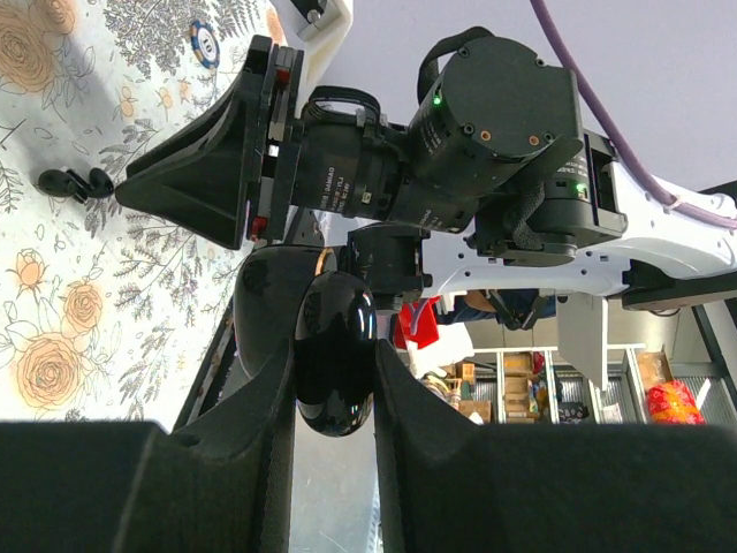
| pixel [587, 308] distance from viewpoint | 105 cm |
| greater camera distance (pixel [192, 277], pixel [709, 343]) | pixel [709, 343] |
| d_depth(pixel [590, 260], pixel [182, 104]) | 9 cm |
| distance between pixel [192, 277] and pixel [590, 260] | 36 cm |
